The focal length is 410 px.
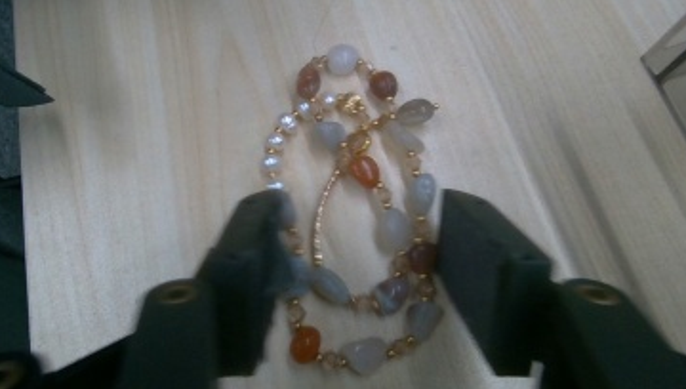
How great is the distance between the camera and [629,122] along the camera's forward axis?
126mm

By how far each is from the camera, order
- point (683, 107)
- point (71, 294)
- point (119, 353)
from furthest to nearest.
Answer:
point (683, 107) > point (71, 294) > point (119, 353)

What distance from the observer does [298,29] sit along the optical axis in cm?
13.1

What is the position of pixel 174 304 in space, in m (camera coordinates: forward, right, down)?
(0.062, -0.026, 0.017)

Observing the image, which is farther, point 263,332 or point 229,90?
point 229,90

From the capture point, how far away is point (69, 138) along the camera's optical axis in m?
0.118

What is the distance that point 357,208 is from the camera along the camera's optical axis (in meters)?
0.116

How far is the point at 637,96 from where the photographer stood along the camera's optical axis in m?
0.129

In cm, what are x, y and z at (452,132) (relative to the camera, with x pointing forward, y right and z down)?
(12.3, 3.2, -1.8)

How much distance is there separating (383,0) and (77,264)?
0.398 ft

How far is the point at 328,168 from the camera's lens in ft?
0.389

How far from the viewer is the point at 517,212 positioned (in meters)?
0.117

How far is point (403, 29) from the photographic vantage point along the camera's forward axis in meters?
0.132

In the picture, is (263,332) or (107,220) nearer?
(263,332)

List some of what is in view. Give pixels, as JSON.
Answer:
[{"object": "bracelet", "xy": [351, 214]}]

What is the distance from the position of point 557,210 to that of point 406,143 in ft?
0.149

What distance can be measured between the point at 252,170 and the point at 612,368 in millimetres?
92

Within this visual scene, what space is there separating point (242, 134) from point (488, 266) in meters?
0.078
